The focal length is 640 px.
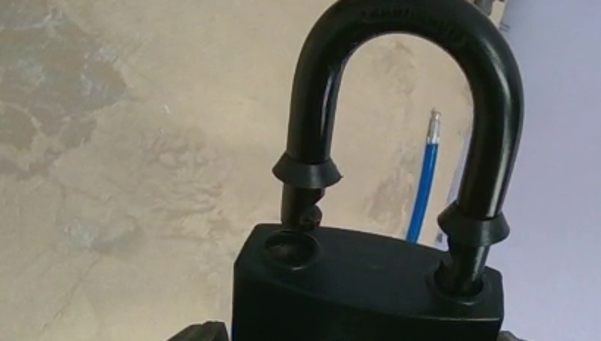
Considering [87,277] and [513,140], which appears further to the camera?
[87,277]

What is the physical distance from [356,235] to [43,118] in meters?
0.231

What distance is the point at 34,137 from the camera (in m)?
0.317

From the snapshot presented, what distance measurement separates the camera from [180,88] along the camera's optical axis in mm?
379

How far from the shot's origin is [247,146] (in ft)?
1.433

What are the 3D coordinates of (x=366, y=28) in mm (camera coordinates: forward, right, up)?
(106, 11, 23)

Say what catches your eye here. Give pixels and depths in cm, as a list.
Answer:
- black padlock (363, 338): 11.3 cm

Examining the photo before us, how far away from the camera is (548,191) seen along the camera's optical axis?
0.737 m

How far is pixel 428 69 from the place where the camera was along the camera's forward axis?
0.622m

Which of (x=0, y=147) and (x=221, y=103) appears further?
(x=221, y=103)

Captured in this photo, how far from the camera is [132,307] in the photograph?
0.391 m

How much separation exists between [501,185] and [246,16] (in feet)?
1.062

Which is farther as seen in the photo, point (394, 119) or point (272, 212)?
point (394, 119)

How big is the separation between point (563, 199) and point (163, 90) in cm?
53.3

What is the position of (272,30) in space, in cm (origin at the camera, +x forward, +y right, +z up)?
(42.9, -1.6, 9.0)

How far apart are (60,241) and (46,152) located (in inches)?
1.89

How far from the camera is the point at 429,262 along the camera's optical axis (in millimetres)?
126

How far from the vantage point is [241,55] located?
0.413 metres
